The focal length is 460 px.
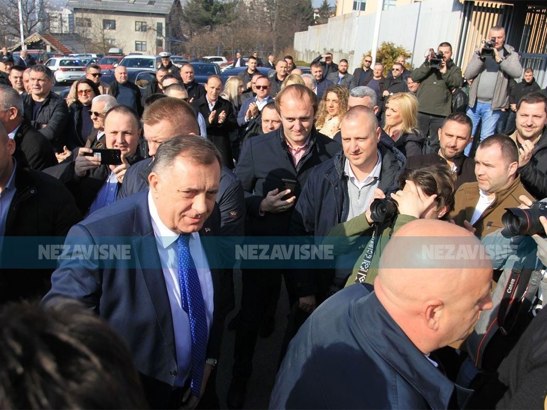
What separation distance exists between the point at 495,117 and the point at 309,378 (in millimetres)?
7323

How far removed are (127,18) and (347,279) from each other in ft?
196

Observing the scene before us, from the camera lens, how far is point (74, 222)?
287 cm

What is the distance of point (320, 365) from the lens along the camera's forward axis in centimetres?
142

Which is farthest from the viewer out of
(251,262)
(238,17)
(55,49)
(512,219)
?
(238,17)

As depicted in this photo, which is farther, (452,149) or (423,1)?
(423,1)

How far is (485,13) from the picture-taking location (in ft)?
39.3

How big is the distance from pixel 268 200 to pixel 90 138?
2076mm

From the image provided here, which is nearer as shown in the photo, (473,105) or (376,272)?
(376,272)

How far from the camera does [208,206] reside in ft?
6.68

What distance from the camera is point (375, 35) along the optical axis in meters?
13.5

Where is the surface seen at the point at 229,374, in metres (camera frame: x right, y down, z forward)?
(-0.34, 1.33, 3.60)

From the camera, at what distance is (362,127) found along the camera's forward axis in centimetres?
291

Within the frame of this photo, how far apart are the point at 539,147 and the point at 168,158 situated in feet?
12.2

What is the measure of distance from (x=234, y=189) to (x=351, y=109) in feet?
3.21

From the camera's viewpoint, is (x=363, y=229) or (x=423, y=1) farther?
(x=423, y=1)

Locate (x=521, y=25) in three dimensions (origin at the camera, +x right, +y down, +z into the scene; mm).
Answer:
(6580, -4774, 12023)

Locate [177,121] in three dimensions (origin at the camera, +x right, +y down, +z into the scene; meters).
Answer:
(-0.62, -0.54, 2.99)

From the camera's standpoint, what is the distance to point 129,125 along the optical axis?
3473mm

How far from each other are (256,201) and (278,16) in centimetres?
4880

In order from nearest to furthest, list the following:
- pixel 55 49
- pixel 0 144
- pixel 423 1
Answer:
pixel 0 144
pixel 423 1
pixel 55 49

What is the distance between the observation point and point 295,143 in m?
3.54

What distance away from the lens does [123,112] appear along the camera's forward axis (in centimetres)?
344
